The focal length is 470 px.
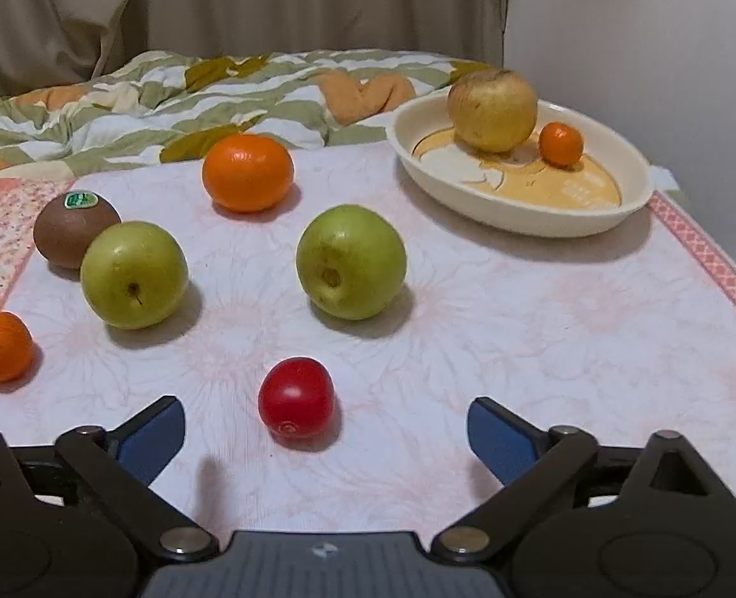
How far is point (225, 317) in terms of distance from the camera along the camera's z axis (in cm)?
22.9

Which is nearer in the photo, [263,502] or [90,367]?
[263,502]

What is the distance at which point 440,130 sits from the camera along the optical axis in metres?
0.375

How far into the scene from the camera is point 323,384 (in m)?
0.179

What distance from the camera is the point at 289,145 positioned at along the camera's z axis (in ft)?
2.285

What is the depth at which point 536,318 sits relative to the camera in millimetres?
235

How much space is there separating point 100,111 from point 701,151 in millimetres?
1168

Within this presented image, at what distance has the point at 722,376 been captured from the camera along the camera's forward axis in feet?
0.664

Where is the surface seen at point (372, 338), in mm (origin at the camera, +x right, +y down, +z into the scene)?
(2, 18, 223)

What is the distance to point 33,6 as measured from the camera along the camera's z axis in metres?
0.916

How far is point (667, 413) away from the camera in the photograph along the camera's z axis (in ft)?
0.621

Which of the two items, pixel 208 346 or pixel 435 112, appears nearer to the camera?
pixel 208 346

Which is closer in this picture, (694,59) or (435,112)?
(435,112)

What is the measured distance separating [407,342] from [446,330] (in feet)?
0.067

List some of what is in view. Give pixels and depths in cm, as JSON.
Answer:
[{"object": "tiny mandarin", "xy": [560, 144], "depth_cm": 33.4}, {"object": "cream oval dish", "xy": [508, 207], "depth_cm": 25.0}, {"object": "yellow apple", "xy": [492, 111], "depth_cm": 31.8}]

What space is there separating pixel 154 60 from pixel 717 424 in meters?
1.386

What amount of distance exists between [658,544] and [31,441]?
0.225m

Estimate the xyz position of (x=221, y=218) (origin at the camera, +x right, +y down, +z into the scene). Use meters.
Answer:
(-0.093, -0.052, 0.293)
